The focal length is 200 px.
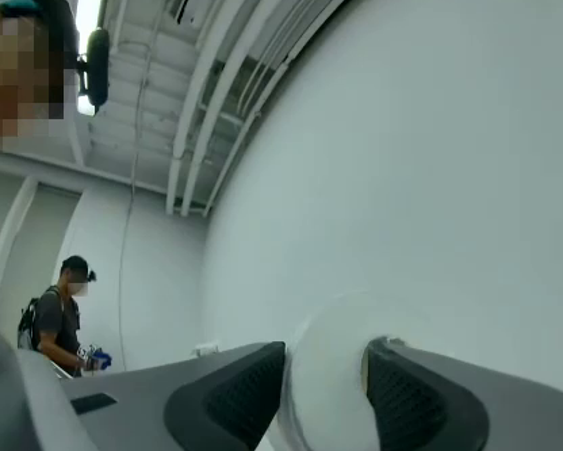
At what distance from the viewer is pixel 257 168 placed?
1.134m

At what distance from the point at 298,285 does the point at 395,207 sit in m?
0.312

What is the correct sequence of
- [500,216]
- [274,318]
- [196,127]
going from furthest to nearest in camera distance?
[196,127] > [274,318] > [500,216]

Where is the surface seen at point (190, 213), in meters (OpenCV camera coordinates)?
(-1.107, -0.151, 2.470)

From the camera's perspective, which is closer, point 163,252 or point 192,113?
point 192,113

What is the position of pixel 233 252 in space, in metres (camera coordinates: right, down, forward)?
(-0.269, 0.148, 1.146)

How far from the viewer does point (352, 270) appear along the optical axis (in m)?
0.362

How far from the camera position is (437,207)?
0.787ft

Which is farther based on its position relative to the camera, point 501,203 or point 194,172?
point 194,172

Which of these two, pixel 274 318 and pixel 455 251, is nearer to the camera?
pixel 455 251

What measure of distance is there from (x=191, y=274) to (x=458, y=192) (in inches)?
91.03

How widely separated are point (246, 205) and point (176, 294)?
4.682ft

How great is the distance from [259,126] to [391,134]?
1295 millimetres

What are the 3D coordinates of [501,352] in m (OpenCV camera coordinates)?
(0.234, 0.142, 0.119)

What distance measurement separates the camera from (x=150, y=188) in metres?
2.278

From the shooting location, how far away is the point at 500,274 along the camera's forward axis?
14.7 cm

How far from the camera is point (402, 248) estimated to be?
27.8 centimetres

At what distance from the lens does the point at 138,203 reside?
2230 millimetres

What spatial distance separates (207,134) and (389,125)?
142.7cm

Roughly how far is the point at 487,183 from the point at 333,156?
375 millimetres

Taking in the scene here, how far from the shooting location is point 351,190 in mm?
419

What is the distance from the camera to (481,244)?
175 mm

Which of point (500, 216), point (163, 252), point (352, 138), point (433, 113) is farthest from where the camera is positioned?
point (163, 252)
